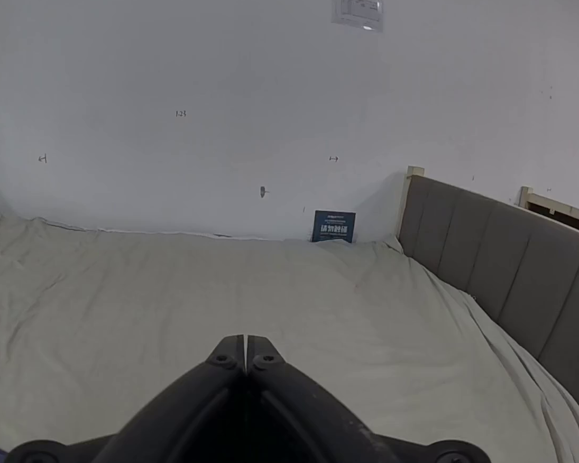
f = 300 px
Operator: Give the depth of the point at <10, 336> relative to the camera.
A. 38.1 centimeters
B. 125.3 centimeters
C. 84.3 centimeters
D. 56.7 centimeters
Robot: A.
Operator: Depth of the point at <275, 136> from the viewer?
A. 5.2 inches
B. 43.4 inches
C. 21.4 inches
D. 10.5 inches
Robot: B.
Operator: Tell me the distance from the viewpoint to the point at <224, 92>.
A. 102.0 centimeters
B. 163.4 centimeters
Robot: A.
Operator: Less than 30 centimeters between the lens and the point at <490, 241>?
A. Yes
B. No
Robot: B.
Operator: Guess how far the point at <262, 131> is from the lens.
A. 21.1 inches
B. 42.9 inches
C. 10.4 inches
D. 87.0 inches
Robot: B.
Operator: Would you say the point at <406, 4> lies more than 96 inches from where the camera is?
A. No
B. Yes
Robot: A.
